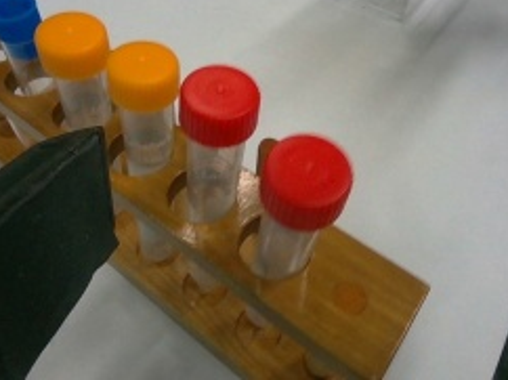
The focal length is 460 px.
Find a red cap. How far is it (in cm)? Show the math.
Pixel: (307, 175)
Opposite edges: (284, 225), (326, 140)
Size in the image = sqrt((326 - 284)^2 + (225 - 140)^2) = 95 px
True size: about 2.2 cm
Depth = focal length * true size / size in the image = 460 * 2.2 / 95 = 10.7 cm
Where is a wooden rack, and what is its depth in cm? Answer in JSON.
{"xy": [341, 311], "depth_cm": 12.7}
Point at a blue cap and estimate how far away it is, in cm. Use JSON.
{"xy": [9, 9], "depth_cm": 15.5}
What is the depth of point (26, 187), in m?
0.06
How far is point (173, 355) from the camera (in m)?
0.19
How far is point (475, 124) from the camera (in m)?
0.30
